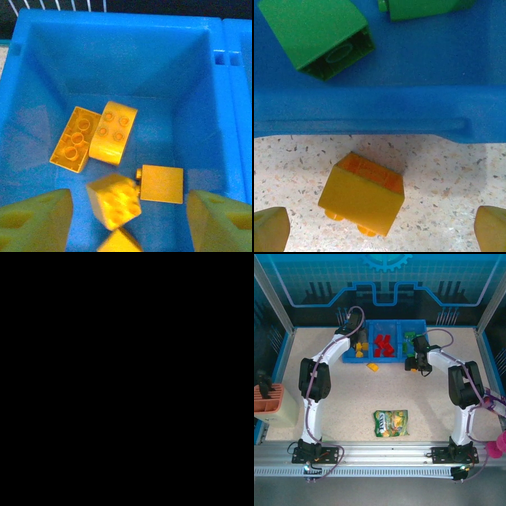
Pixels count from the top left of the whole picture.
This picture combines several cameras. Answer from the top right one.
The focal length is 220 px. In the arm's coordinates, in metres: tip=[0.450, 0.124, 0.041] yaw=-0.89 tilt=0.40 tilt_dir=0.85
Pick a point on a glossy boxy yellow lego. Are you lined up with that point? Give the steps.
Glossy boxy yellow lego: pixel (361, 193)
Going straight down, the gripper lands at: (381, 218)
Error right in the picture ≈ -0.007 m
Error up in the picture ≈ 0.012 m
Picture right, in the arm's axes = (cos(yaw), sin(yaw)) = (cos(-0.89), sin(-0.89)) = (0.629, -0.777)
Picture up, in the arm's axes = (-sin(yaw), cos(yaw)) = (0.777, 0.629)
Move = error right × picture right + error up × picture up = -0.007 × (0.629, -0.777) + 0.012 × (0.777, 0.629) = (0.005, 0.013) m
Target = tip + move = (0.450, 0.124) + (0.005, 0.013) = (0.455, 0.137) m
Distance to move = √(0.005² + 0.013²) = 0.014 m
Lined up (within 0.02 m)? 0.014 < 0.02, so yes
